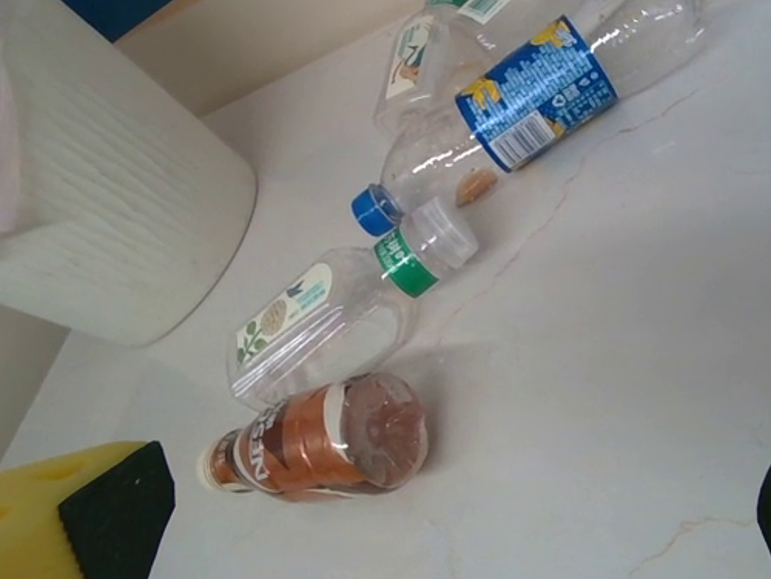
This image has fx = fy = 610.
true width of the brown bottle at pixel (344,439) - 4.8 cm.
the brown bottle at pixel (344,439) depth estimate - 26.6 cm.
